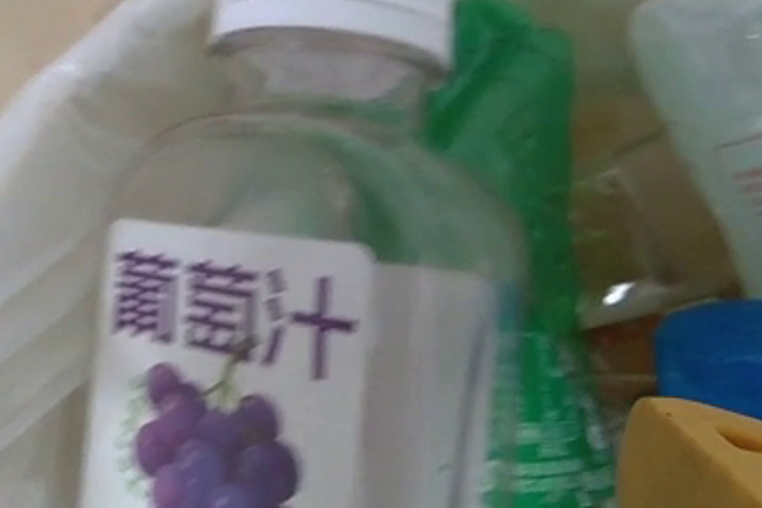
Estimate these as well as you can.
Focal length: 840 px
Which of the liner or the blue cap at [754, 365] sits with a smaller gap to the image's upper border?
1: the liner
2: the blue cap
1
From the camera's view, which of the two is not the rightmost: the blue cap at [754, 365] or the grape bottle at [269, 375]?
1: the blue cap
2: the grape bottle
2
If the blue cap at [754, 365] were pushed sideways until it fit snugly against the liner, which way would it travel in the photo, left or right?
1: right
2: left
2
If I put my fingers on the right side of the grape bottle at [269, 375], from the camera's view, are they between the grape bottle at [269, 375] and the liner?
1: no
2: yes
1
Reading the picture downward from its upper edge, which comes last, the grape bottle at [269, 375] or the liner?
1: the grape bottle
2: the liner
1
